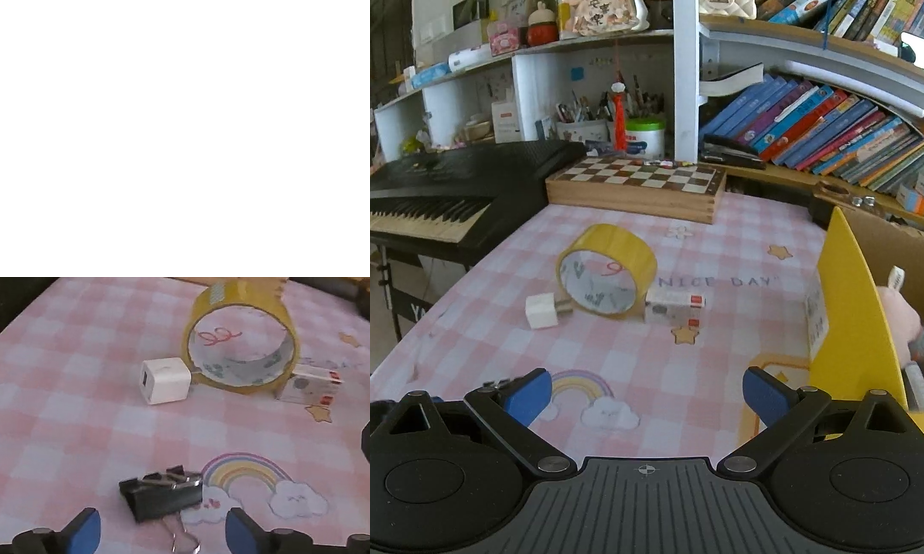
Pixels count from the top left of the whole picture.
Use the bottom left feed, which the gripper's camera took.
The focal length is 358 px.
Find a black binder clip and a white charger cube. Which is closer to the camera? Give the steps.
Black binder clip: pixel (161, 495), depth ≈ 18.7 cm
White charger cube: pixel (166, 380), depth ≈ 24.8 cm
Depths: 18.7 < 24.8
Closer to the camera: black binder clip
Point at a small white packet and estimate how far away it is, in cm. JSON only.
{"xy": [311, 387], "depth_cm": 28.3}
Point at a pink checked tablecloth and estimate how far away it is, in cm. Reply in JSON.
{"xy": [61, 419], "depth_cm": 23.7}
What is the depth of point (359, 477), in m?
0.244
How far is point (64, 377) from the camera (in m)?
0.269
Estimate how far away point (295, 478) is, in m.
0.233
